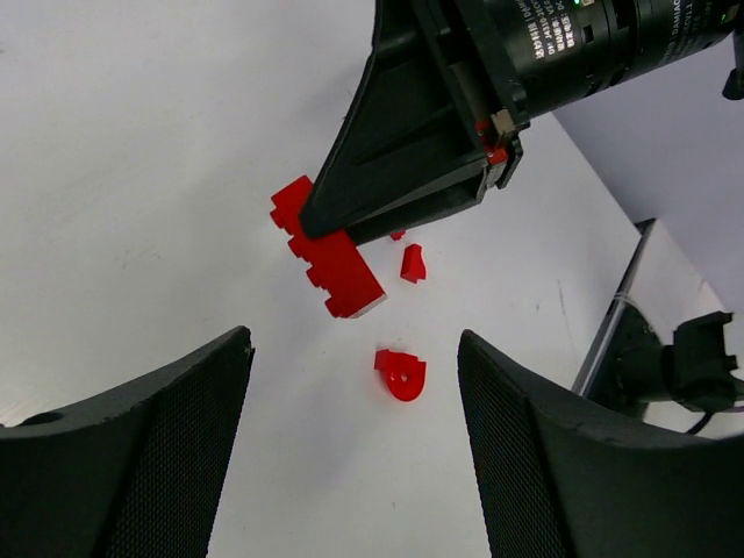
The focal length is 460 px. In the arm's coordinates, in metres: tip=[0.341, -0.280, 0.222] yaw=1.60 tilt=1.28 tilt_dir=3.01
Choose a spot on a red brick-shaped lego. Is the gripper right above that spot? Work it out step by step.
Red brick-shaped lego: at (340, 270)
Spot straight below the gripper: (221, 395)
Error right in the picture: about 0.010 m
Error up in the picture: about 0.038 m
Picture right, in the arm's axes = (cos(yaw), sin(yaw)) = (cos(1.60), sin(1.60)) = (-0.029, 1.000)
Picture up, in the arm's axes = (-sin(yaw), cos(yaw)) = (-1.000, -0.029)
Move = error right * picture right + error up * picture up = 0.010 * (-0.029, 1.000) + 0.038 * (-1.000, -0.029) = (-0.038, 0.009) m
Target = tip + move = (0.341, -0.280) + (-0.038, 0.009) = (0.303, -0.271) m
Length of the move = sqrt((-0.038)^2 + 0.009^2) = 0.039 m
Lined up (within 0.02 m)? 0.039 >= 0.02, so no
